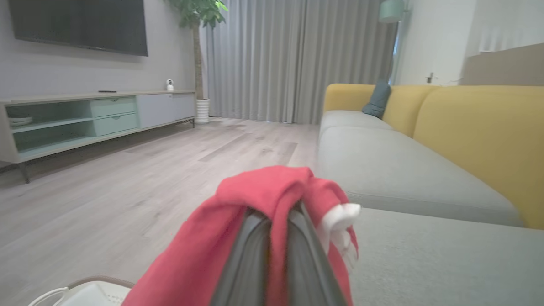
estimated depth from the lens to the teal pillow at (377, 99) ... 233.7 centimetres
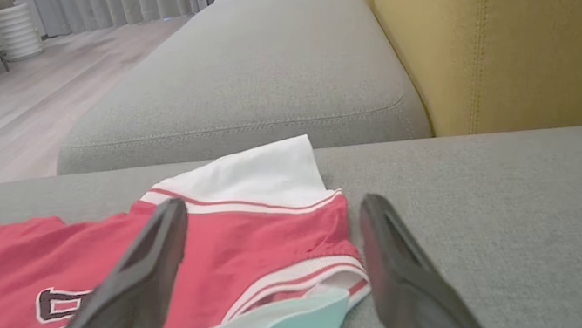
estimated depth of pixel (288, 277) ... 23.0 centimetres
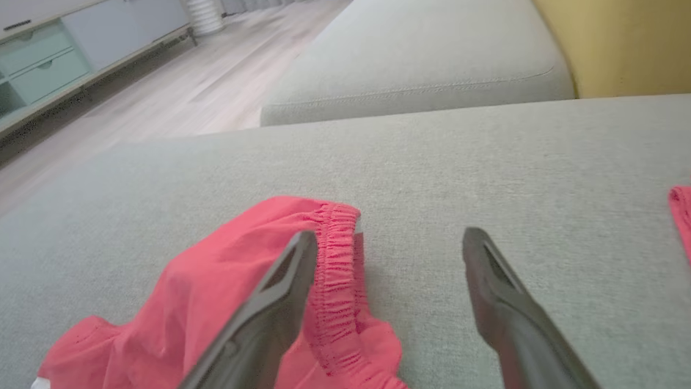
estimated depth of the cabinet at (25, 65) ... 197.6 centimetres
